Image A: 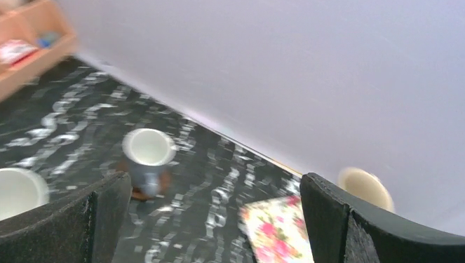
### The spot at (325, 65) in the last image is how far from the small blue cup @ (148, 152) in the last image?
about 0.322 m

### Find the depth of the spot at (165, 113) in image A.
about 0.637 m

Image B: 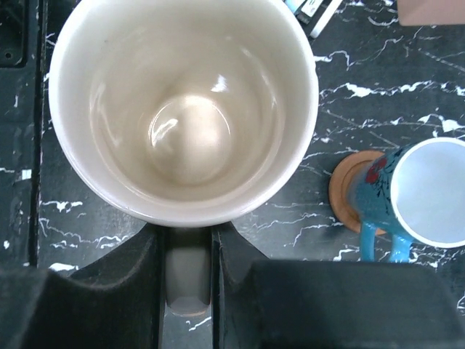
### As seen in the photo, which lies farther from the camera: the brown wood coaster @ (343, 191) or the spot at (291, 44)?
the brown wood coaster @ (343, 191)

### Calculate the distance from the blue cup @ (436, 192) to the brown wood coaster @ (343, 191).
about 0.087 m

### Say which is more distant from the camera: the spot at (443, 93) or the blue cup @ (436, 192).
the spot at (443, 93)

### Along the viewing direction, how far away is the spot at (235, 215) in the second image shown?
about 0.105 m

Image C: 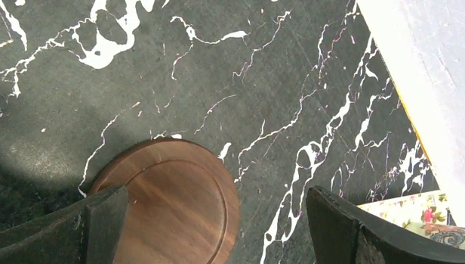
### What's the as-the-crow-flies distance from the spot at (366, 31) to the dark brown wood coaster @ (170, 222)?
about 0.234 m

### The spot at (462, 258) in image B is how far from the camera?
about 0.359 m

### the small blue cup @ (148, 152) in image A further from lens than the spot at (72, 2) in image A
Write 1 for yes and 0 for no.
0

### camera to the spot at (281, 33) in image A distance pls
about 0.508 m

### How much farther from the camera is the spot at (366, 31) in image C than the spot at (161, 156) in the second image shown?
0.139 m

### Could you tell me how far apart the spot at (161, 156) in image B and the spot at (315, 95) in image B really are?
about 0.076 m

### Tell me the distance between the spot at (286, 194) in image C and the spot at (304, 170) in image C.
about 0.025 m

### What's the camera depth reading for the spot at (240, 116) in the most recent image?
about 0.203 m

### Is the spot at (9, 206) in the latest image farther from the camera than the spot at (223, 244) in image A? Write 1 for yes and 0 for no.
0

